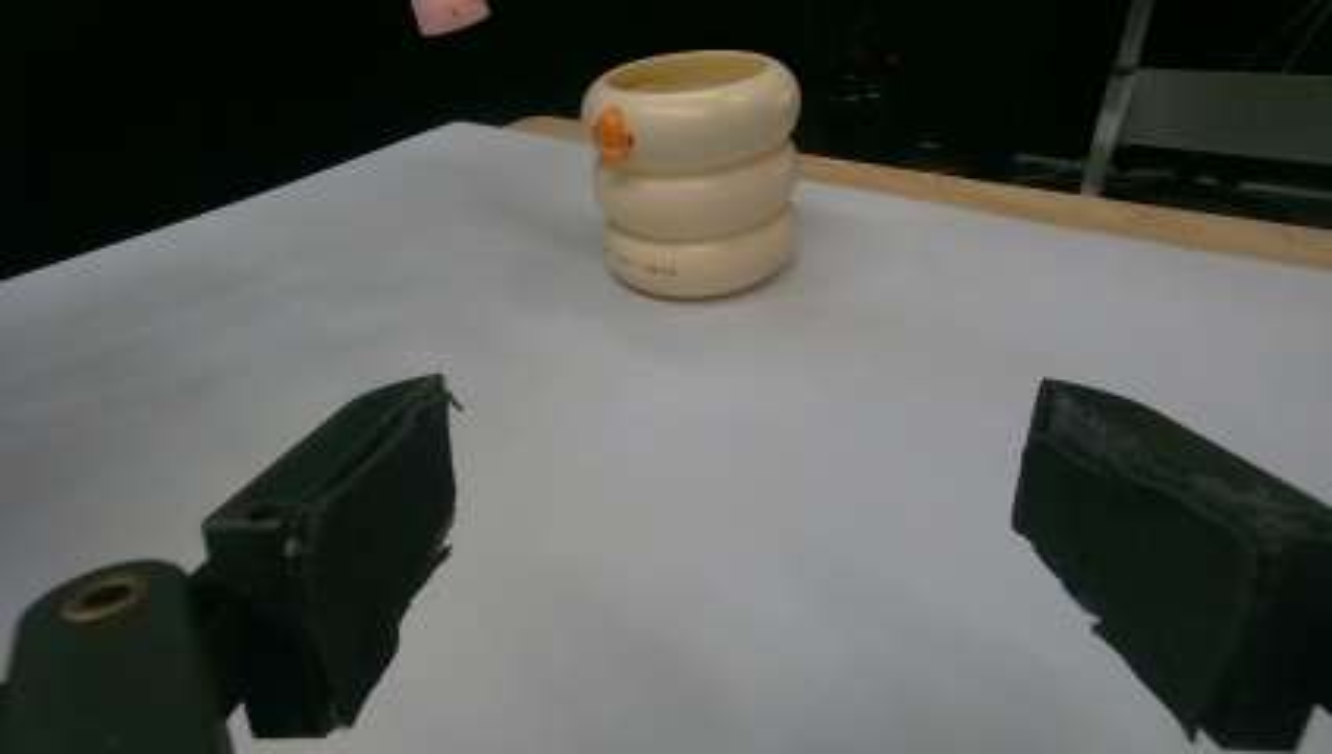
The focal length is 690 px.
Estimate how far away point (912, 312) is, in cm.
31.4
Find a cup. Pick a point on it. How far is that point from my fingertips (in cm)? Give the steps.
Where the fingertips would meet: at (719, 416), depth ≈ 11.2 cm
Cup: at (692, 114), depth ≈ 28.7 cm
Ahead = object depth - fingertip depth = 28.7 - 11.2 = 17.5 cm
Right of the fingertips ≈ 0.3 cm
Down from the fingertips ≈ -11.7 cm
Straight-line distance = √(ahead² + right² + down²) = √(17.5² + 0.3² + (-11.7)²) = 21.1 cm
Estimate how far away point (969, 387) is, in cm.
26.7
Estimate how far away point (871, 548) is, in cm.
21.0
